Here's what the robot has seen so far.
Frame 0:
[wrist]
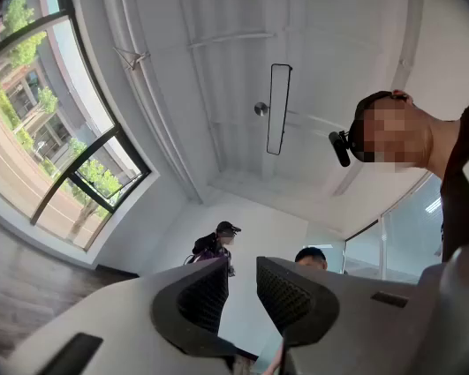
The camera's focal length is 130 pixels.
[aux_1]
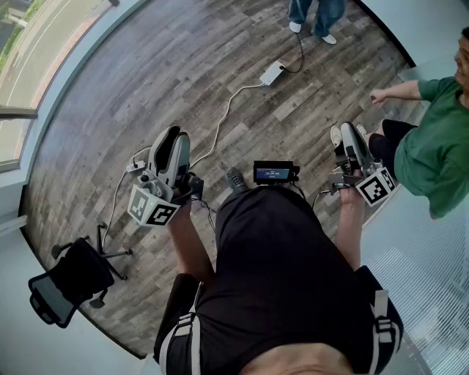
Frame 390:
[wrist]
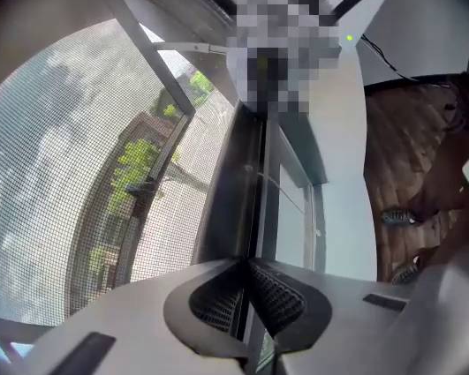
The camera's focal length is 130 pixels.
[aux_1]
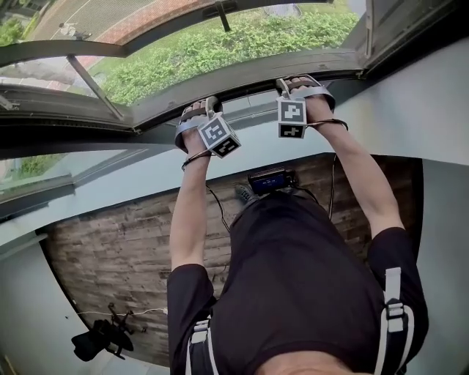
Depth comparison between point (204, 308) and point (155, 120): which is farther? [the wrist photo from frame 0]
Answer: point (155, 120)
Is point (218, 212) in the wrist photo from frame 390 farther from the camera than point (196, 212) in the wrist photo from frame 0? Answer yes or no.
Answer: No
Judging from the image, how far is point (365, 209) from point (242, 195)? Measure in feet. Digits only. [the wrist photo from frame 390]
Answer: 3.0
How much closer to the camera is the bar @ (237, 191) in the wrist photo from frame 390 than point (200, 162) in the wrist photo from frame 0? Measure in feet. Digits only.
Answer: 8.2
